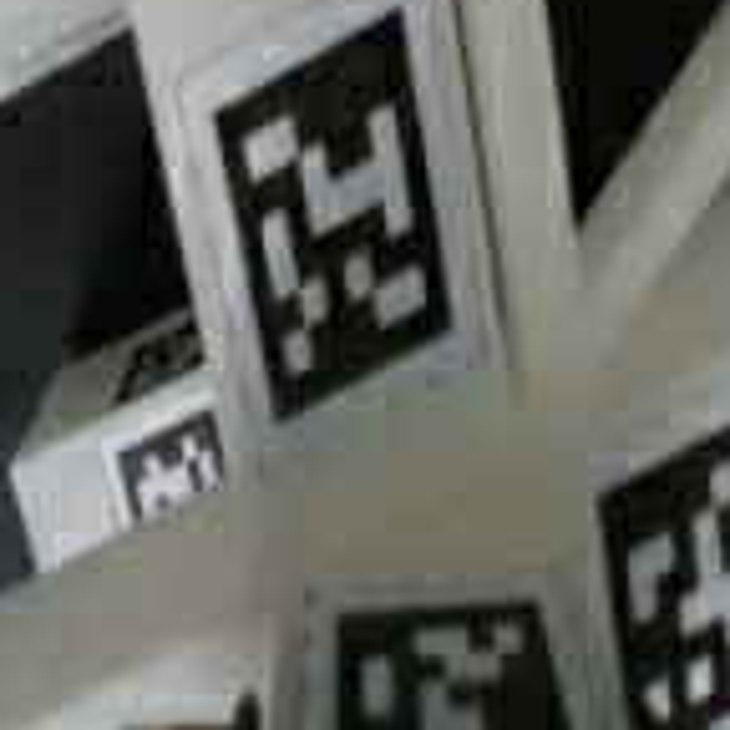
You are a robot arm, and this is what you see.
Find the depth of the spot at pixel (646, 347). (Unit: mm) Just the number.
89
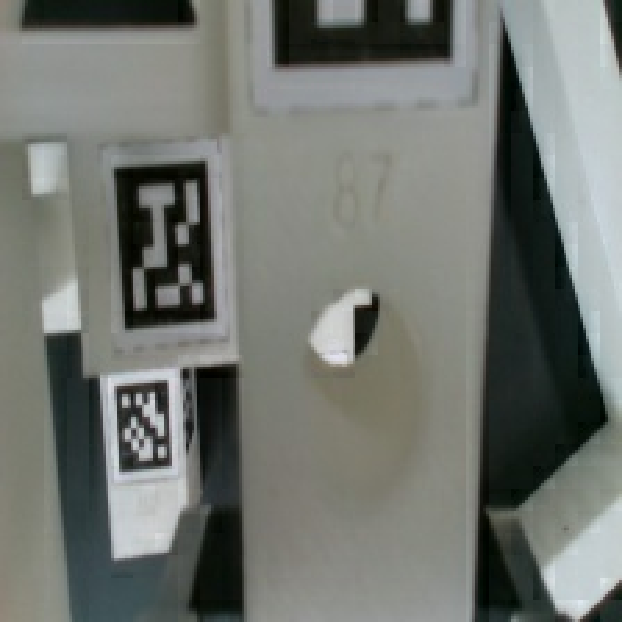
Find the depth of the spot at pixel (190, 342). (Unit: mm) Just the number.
95
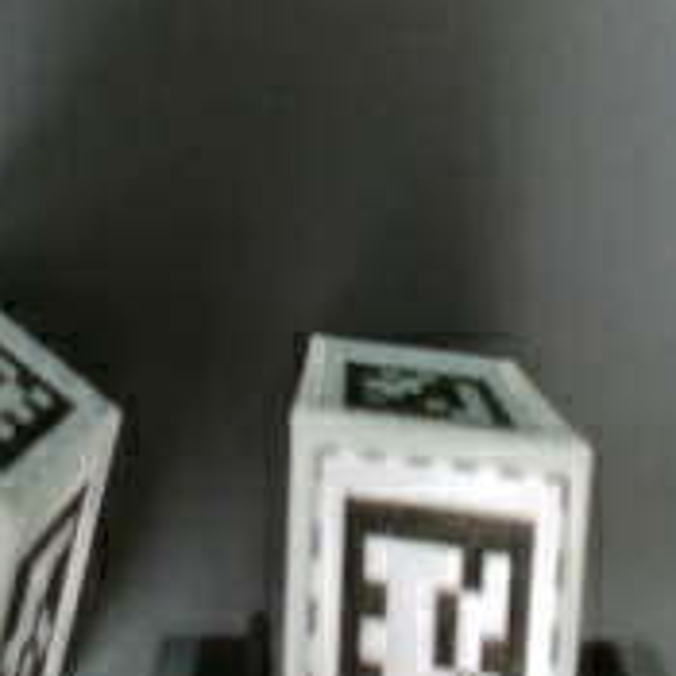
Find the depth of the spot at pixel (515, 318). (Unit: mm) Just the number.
89
